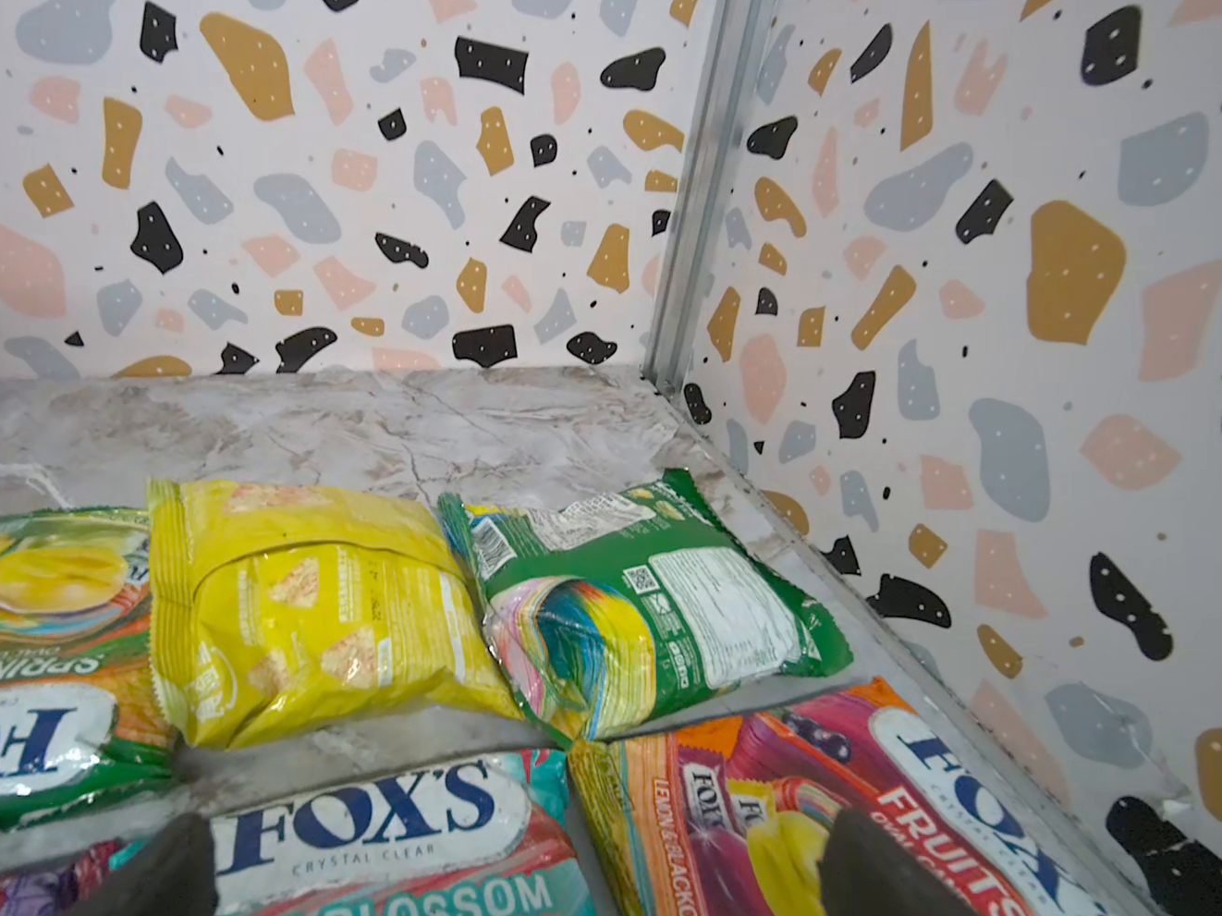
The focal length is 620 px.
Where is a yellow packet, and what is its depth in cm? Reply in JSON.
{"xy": [315, 622], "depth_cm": 21.6}
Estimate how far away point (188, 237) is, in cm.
44.3
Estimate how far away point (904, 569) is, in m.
0.367
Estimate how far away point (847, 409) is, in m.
0.401
